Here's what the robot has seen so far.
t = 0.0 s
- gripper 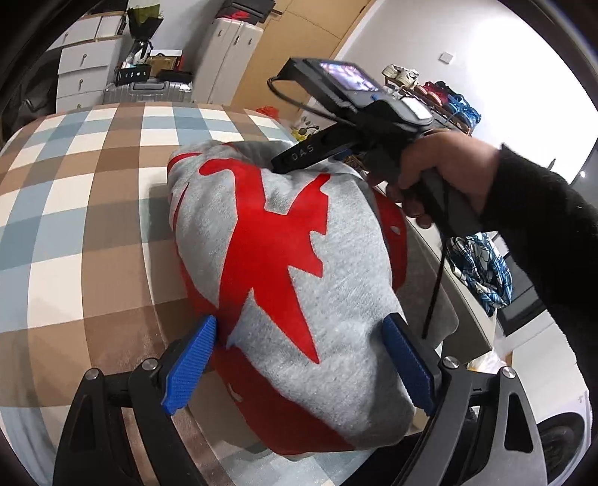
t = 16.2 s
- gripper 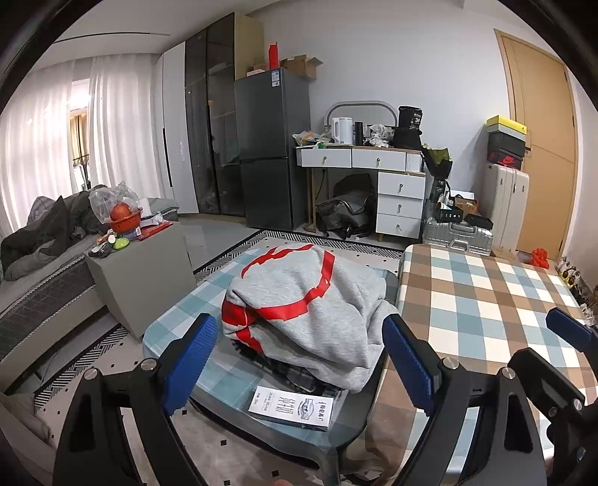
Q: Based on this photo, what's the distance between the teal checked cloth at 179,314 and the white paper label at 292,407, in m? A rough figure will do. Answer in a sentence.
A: The distance from the teal checked cloth at 179,314 to the white paper label at 292,407 is 0.26m.
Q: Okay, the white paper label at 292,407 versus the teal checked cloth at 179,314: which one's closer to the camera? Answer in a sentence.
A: The nearer to the camera, of the white paper label at 292,407 and the teal checked cloth at 179,314, is the white paper label.
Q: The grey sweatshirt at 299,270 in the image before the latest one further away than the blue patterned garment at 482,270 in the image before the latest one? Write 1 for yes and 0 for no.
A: 0
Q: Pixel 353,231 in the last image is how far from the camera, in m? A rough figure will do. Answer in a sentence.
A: The range from the camera to pixel 353,231 in the last image is 1.53m.
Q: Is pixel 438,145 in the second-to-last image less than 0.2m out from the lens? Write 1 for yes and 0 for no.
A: 1
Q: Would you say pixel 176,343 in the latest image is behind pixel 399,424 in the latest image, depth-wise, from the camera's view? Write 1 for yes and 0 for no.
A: 0
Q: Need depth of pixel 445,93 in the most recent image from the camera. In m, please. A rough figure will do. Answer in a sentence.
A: The camera is separated from pixel 445,93 in the most recent image by 1.07m.
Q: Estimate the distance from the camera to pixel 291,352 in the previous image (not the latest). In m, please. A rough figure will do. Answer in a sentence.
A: The camera is separated from pixel 291,352 in the previous image (not the latest) by 0.09m.
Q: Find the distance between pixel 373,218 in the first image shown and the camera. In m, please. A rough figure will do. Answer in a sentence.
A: In camera coordinates, pixel 373,218 in the first image shown has a depth of 0.13m.
